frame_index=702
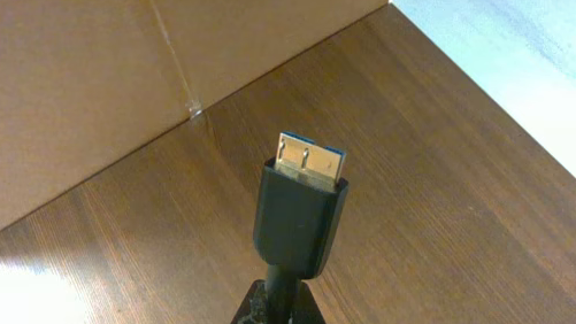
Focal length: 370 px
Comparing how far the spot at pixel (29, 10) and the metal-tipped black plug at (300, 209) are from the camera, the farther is the spot at pixel (29, 10).
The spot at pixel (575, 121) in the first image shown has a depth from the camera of 20.8 in.
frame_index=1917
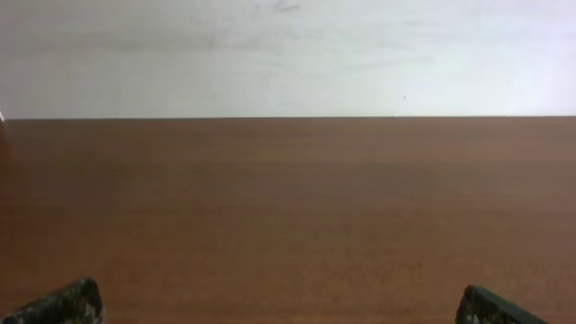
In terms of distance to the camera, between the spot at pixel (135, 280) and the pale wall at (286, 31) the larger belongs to the pale wall at (286, 31).
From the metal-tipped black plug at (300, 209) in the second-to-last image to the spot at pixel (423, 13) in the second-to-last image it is 26.6 in.
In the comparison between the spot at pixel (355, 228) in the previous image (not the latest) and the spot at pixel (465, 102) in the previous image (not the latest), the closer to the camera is the spot at pixel (355, 228) in the previous image (not the latest).
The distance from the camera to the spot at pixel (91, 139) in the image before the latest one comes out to 19.8 in.
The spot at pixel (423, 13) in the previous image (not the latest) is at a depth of 25.8 in.
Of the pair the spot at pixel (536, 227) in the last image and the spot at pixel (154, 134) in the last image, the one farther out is the spot at pixel (154, 134) in the last image.
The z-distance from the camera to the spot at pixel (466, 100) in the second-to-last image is 24.7 in.
